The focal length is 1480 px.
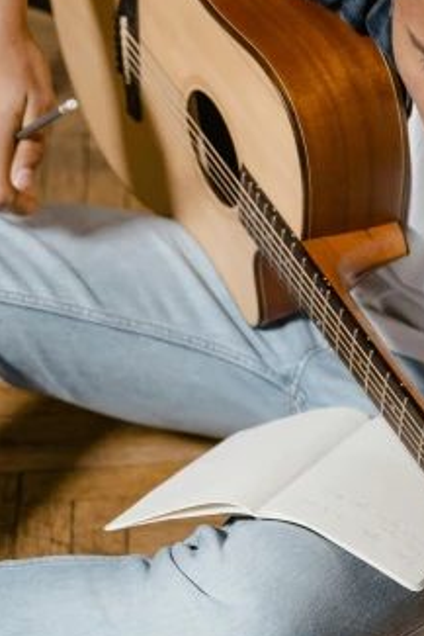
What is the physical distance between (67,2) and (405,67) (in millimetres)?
730

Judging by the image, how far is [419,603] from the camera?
1.15 meters

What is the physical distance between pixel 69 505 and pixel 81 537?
0.15 ft

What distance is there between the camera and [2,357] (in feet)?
4.51

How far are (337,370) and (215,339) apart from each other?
13 centimetres

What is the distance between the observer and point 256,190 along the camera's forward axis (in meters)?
1.24

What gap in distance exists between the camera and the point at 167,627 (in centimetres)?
112

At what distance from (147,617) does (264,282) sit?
322mm

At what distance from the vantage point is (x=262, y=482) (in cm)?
114

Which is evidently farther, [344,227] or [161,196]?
[161,196]

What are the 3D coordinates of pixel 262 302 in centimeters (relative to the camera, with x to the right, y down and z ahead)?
(4, -1, 131)

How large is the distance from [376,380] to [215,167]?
12.2 inches

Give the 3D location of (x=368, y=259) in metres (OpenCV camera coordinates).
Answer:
(0.13, -0.05, 1.21)

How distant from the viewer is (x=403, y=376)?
1046mm

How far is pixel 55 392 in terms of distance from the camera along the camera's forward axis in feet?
4.64

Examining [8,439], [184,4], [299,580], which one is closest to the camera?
[299,580]

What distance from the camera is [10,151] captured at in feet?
4.30

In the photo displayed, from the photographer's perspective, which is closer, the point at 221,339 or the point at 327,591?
the point at 327,591

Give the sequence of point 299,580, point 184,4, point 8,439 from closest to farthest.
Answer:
1. point 299,580
2. point 184,4
3. point 8,439

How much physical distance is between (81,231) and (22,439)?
0.94 ft

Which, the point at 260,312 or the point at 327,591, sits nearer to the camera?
the point at 327,591

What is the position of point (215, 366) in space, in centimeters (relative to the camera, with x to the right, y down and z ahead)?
(0, 5, 137)

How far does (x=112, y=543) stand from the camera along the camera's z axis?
56.7 inches
